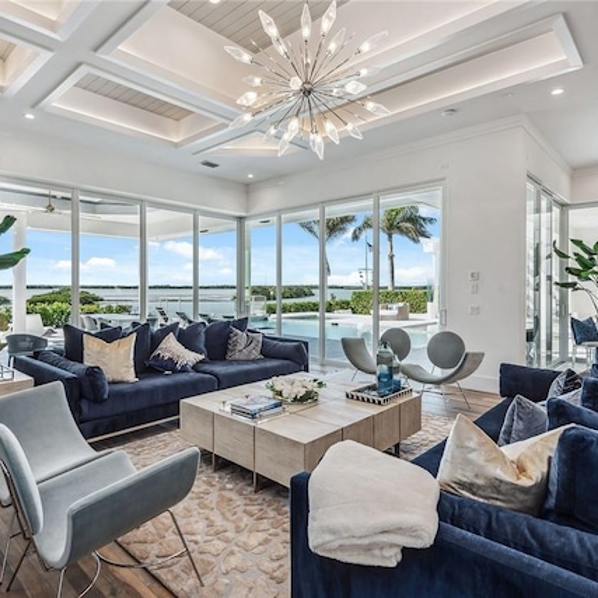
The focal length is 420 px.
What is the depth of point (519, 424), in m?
1.747
